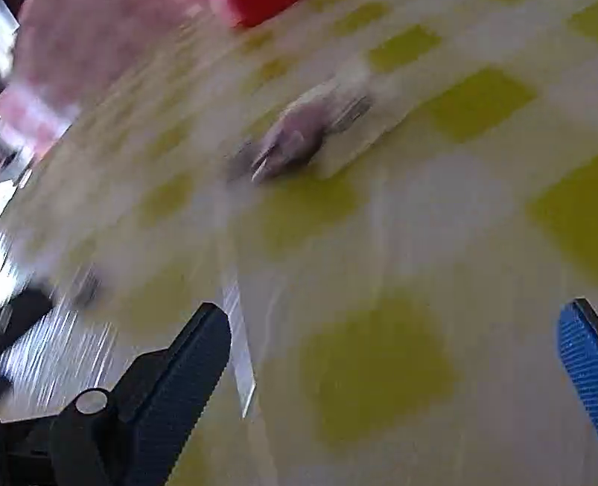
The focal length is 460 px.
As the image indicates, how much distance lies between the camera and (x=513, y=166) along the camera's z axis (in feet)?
0.629

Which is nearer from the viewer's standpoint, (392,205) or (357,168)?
(392,205)

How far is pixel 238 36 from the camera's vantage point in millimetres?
581

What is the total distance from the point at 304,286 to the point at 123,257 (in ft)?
0.610

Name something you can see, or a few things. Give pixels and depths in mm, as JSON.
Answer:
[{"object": "pink wrapper", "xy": [313, 131], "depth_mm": 242}]

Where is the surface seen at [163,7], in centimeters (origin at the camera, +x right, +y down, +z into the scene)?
(-42.3, -65.4, 116.7)

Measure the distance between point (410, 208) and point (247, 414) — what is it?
0.396 feet

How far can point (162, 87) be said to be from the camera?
0.618 metres

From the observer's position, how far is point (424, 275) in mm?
184

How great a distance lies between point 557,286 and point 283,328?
0.119m

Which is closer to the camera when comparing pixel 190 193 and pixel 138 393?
pixel 138 393

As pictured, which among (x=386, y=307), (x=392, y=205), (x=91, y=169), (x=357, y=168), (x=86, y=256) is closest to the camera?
(x=386, y=307)

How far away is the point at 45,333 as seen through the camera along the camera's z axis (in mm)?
343

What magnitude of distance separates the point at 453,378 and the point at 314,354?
0.061m

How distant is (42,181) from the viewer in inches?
27.34

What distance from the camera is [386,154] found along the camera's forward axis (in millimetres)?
247

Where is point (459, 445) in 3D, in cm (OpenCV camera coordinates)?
(4.9, 6.8, 13.3)

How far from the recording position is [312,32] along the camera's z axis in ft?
1.450
